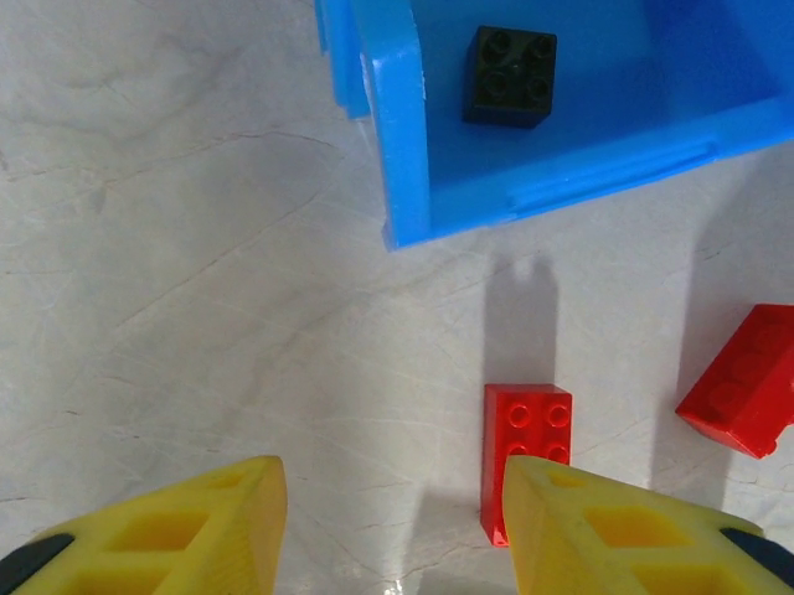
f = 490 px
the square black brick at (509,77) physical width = 33 mm.
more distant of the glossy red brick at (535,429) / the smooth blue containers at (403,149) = The glossy red brick.
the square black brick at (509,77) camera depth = 190 mm.
